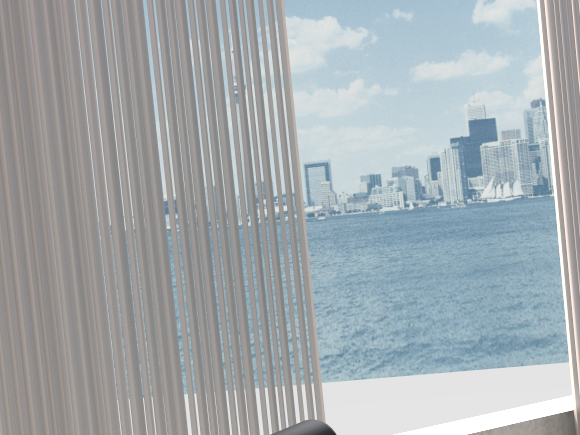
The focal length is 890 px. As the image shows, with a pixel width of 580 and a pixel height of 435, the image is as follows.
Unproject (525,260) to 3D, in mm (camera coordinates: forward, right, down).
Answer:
(30949, 8359, 1522)

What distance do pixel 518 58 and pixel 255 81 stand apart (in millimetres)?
29959

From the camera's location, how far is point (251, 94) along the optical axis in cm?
255

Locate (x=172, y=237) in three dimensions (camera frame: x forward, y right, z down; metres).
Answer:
(2.46, -0.32, 0.06)

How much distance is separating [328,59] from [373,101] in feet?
7.25

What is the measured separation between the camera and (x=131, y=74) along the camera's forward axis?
2.43 m

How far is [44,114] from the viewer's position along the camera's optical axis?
2346 millimetres

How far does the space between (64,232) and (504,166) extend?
29.8 m

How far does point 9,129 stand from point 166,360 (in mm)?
734

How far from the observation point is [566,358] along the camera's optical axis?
30742mm

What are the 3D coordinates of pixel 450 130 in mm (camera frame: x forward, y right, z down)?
(31287, 5705, -3093)

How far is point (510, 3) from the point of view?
3095 centimetres

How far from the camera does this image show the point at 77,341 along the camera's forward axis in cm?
239

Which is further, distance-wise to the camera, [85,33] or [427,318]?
[427,318]

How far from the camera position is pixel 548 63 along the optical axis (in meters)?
2.94

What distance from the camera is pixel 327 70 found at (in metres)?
31.9

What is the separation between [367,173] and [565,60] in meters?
28.8

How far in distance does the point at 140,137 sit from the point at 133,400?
706 millimetres

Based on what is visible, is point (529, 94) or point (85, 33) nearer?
point (85, 33)

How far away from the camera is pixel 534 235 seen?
30896mm

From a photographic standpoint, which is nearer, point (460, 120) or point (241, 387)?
point (241, 387)
